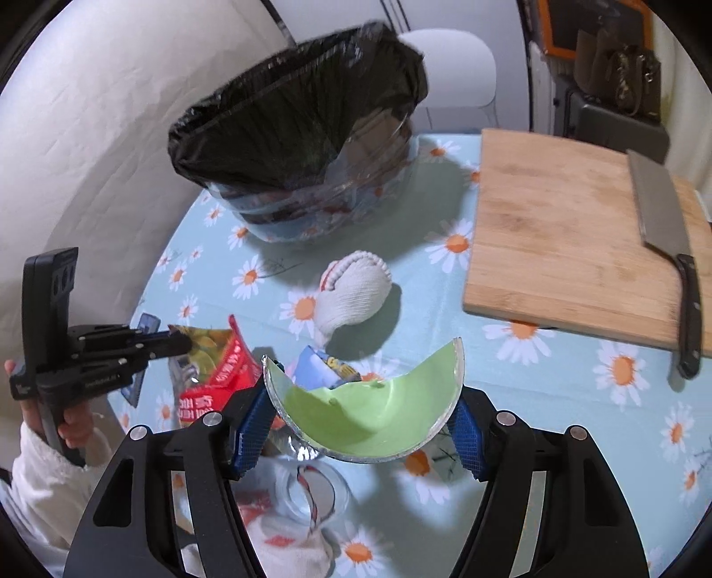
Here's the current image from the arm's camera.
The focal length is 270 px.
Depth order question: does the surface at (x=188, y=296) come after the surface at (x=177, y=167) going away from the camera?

yes

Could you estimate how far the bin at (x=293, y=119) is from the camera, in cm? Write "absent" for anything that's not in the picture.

About 15.1 centimeters.

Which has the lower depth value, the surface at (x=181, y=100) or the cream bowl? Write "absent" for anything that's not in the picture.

absent

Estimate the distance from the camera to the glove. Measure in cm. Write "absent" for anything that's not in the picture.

Its depth is about 19.8 centimeters.

